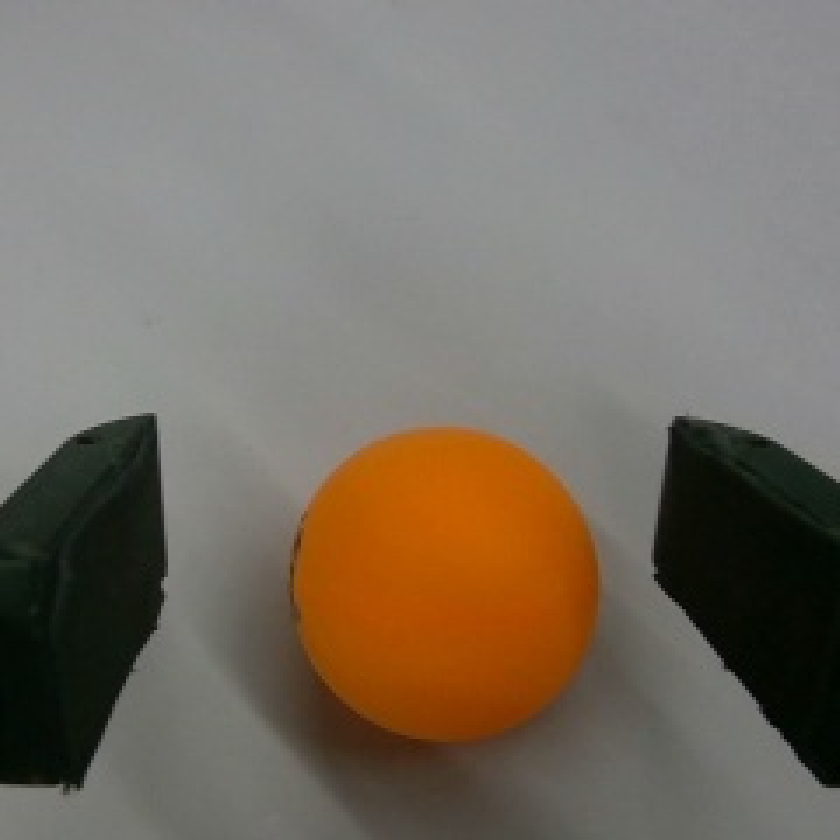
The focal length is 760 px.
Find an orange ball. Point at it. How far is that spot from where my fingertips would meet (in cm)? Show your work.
Where the fingertips would meet: at (408, 463), depth: about 11.2 cm
Orange ball: at (446, 554), depth: about 8.5 cm
Ahead = object depth - fingertip depth = 8.5 - 11.2 = -2.7 cm
Right of the fingertips: about 0.2 cm
Down from the fingertips: about 0.9 cm
Distance = sqrt(ahead^2 + right^2 + down^2) = sqrt((-2.7)^2 + 0.2^2 + 0.9^2) = 2.9 cm
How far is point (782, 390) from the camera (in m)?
0.14
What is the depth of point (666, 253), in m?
0.15
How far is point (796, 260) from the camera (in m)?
0.15
